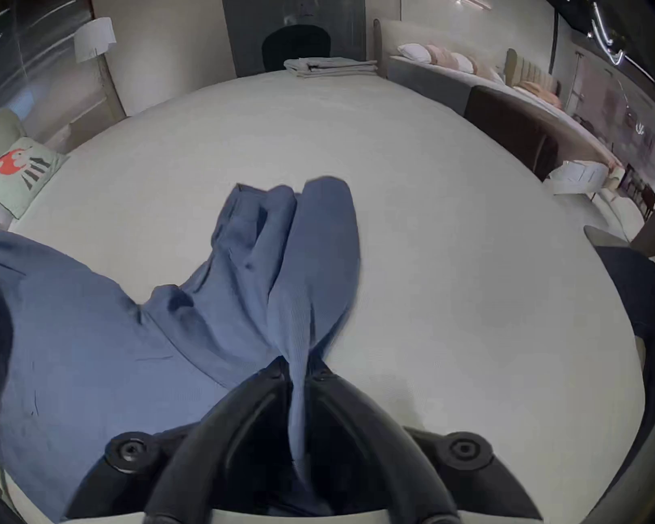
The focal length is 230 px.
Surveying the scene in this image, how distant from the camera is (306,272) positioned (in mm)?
134

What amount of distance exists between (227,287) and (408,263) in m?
0.127

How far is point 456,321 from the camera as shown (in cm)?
13.9

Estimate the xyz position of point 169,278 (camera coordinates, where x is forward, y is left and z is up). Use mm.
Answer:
(155, 126, -14)

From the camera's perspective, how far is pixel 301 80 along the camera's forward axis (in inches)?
22.89

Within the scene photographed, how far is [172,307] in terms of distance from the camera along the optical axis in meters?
0.123

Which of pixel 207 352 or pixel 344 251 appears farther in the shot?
pixel 344 251

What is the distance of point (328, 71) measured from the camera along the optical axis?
604 millimetres

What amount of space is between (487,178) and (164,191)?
1.365ft

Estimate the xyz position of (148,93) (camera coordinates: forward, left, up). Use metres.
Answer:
(1.458, 1.838, 1.798)

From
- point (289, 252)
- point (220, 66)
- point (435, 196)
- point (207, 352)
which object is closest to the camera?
point (207, 352)

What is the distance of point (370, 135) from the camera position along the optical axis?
0.967 ft

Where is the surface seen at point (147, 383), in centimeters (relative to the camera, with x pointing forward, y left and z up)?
(10.1, 11.1, -7.8)

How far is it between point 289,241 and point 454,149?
29.9 centimetres

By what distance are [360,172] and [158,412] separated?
0.271 metres

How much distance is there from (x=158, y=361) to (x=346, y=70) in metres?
0.907

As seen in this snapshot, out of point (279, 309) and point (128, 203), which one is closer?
point (279, 309)

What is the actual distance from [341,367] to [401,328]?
45mm

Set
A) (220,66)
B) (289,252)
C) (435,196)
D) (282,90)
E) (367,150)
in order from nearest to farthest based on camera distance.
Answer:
(289,252), (435,196), (367,150), (282,90), (220,66)

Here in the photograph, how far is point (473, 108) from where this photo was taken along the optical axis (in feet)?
3.552

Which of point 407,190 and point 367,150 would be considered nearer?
point 407,190

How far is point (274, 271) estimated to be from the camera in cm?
13.5

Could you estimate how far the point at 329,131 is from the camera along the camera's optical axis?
302 mm
